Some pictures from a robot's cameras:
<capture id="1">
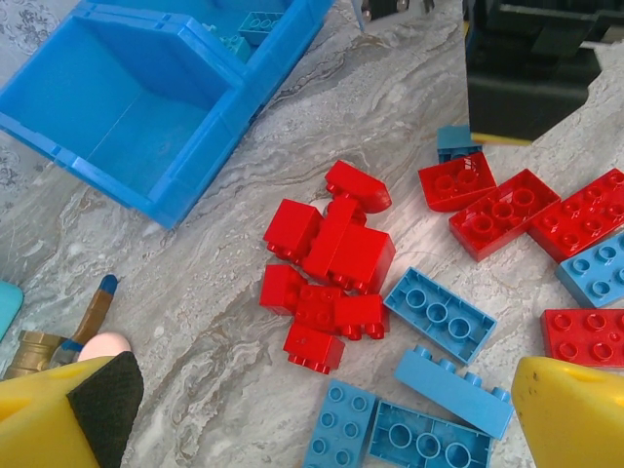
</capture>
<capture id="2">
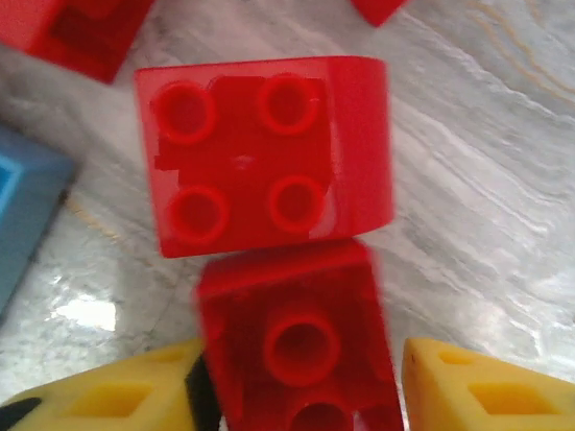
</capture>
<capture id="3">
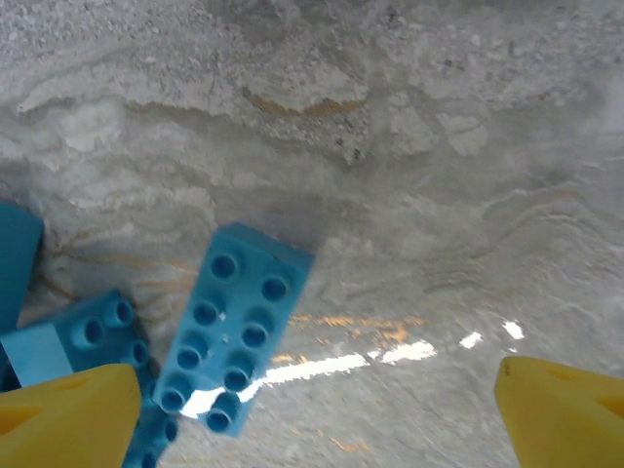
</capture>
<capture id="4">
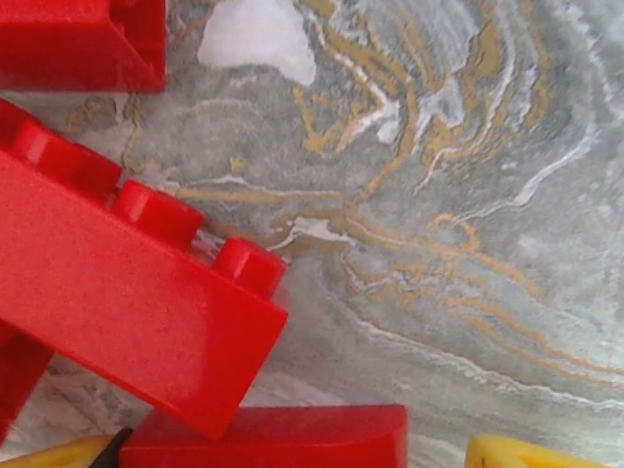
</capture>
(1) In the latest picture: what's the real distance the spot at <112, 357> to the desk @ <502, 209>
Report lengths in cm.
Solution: about 7.2 centimeters
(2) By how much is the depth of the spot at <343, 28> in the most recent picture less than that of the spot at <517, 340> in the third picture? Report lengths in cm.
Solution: 3.1 centimeters
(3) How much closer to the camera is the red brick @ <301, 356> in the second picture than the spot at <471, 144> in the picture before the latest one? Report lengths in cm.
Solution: 5.3 centimeters
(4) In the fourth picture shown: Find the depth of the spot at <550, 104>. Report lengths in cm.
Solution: about 10.1 centimeters
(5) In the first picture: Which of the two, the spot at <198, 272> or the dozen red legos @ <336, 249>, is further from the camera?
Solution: the spot at <198, 272>
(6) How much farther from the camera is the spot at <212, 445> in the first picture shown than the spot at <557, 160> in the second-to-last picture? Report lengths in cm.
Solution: 16.0 centimeters
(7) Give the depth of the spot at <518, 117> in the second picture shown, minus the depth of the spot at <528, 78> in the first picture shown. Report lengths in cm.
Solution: -9.7 centimeters
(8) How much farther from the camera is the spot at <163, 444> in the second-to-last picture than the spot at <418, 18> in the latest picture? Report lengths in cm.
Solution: 3.8 centimeters
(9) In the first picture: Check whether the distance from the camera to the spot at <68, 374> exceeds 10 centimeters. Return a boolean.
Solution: false
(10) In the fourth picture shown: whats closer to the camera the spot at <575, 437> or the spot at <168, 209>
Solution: the spot at <168, 209>
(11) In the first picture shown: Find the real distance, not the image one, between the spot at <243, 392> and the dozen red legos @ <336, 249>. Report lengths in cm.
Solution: about 13.0 centimeters
